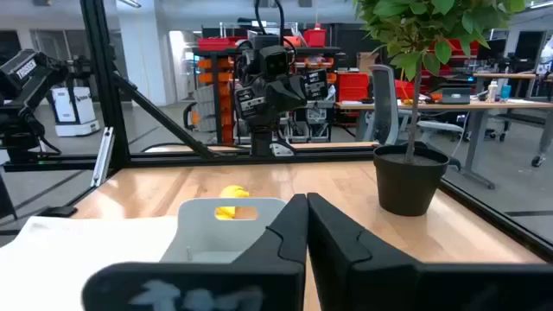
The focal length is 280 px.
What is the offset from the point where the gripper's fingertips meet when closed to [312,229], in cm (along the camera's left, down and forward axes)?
(0.0, 0.4, -2.4)

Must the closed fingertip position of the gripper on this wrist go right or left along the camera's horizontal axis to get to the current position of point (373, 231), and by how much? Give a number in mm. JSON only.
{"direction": "right", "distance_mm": 144}

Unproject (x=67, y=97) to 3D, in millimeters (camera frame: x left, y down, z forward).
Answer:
(2709, -758, 3565)

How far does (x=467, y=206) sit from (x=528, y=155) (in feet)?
12.62

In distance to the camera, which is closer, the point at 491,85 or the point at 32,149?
the point at 32,149

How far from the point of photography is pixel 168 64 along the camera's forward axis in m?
5.04

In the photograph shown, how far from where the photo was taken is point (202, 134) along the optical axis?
3129mm

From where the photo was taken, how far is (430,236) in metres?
0.43

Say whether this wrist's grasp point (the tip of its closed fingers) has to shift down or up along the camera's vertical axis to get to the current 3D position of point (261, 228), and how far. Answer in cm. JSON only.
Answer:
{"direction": "down", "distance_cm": 7.7}

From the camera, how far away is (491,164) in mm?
3012

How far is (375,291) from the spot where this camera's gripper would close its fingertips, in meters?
0.06

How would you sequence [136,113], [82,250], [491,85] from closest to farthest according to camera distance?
[82,250], [491,85], [136,113]

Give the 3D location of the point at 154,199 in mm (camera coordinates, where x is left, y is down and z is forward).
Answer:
(241, 87, 544)

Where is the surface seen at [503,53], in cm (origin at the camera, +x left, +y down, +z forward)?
(-293.7, -133.5, 358.4)

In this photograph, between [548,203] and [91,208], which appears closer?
[91,208]

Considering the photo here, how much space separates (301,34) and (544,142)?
2769 mm

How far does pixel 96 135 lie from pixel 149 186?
150.95 inches

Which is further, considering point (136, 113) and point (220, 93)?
point (136, 113)

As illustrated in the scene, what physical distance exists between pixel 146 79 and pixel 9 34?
192.0 cm

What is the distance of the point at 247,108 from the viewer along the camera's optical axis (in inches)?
21.45

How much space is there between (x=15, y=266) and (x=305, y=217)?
426 mm

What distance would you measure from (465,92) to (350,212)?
7.898 feet

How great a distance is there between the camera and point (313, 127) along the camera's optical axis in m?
2.35

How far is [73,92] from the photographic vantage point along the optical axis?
11.472 ft

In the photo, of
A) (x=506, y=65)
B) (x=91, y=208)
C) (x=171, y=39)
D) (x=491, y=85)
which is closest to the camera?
(x=91, y=208)

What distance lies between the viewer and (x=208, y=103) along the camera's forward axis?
2778mm

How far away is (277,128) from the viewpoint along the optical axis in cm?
73.7
